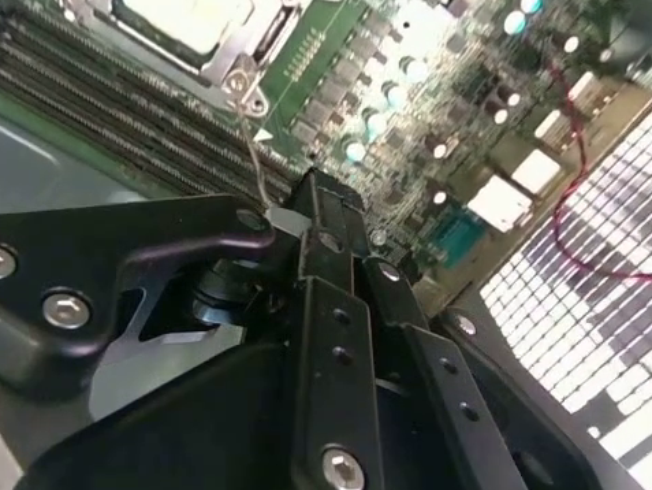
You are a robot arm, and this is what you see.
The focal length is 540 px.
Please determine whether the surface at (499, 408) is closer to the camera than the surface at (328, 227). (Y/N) Y.
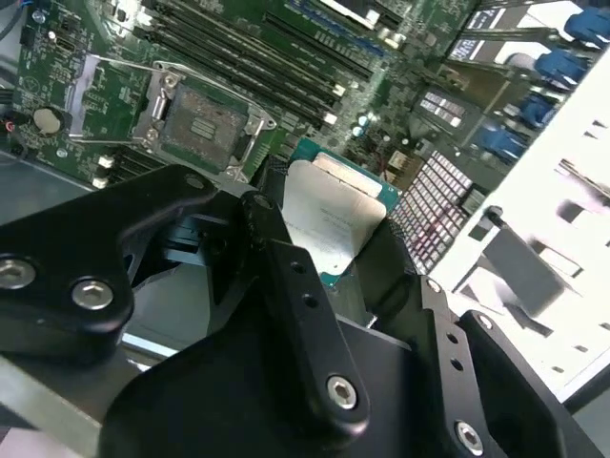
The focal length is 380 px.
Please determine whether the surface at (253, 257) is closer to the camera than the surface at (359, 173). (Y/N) Y.
